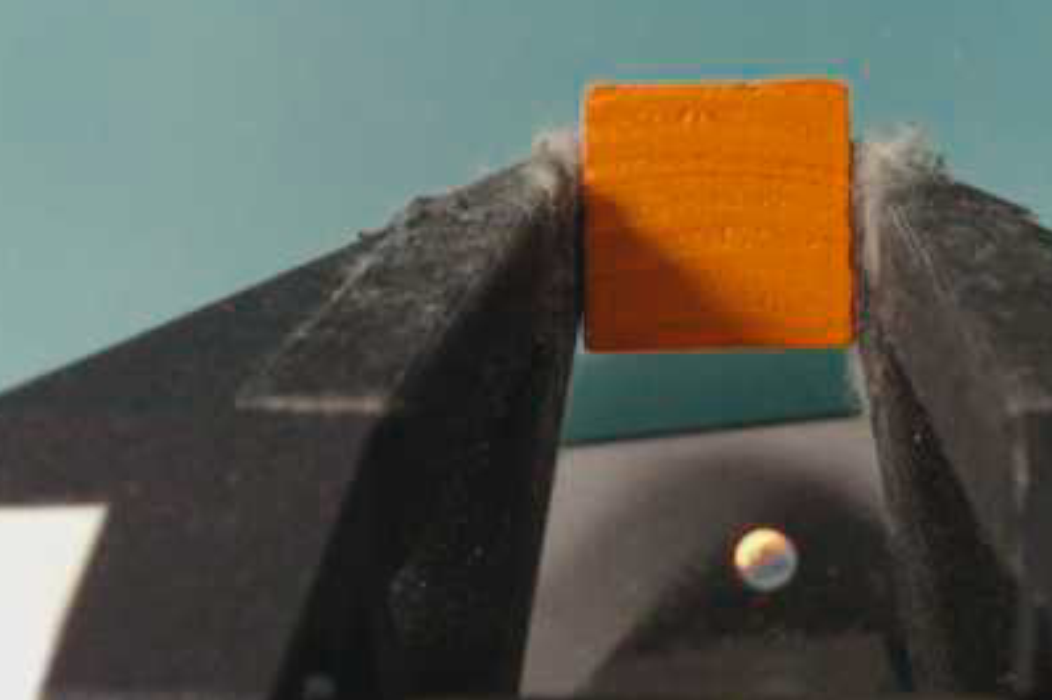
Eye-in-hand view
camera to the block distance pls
Around 0.139 m.
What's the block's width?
I'd put it at 0.022 m.
